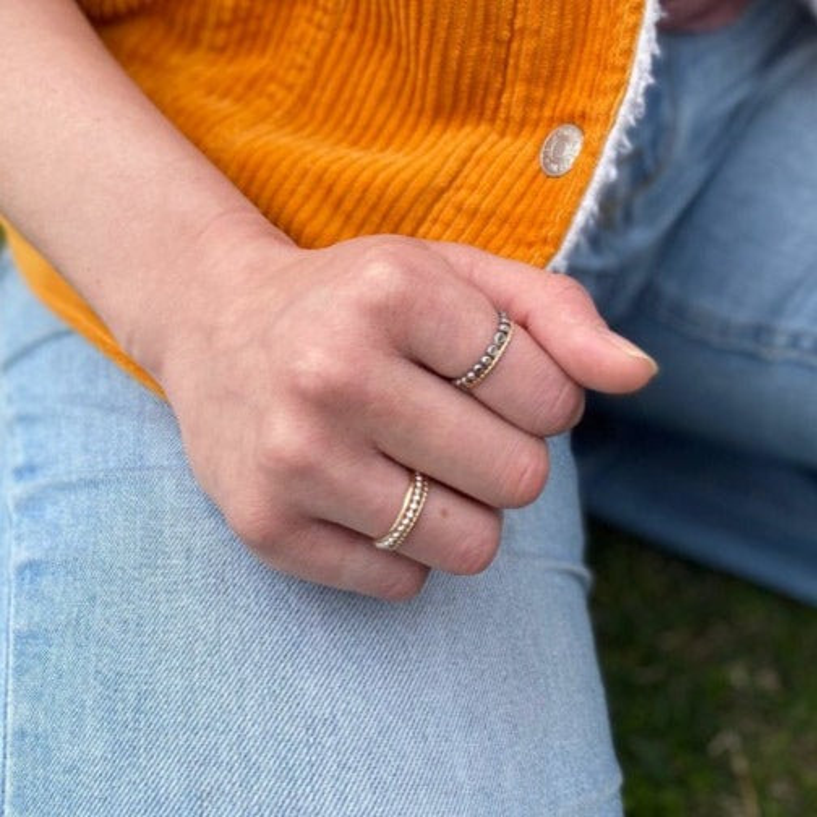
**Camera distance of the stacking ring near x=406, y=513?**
0.390 m

